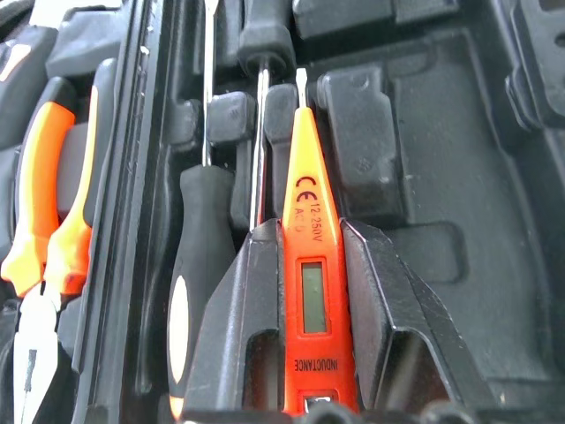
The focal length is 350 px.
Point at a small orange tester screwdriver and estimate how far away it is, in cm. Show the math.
Pixel: (309, 275)
Edge pixels: (284, 242), (342, 241)
Size in pixels = √((342 - 284)² + (242 - 241)²) = 58 px
Actual size ≈ 1.5 cm
Distance = focal length × actual size / size in pixels = 350 × 1.5 / 58 = 9.1 cm
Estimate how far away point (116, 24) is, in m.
0.159
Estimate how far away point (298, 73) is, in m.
0.133
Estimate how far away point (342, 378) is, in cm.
7.8
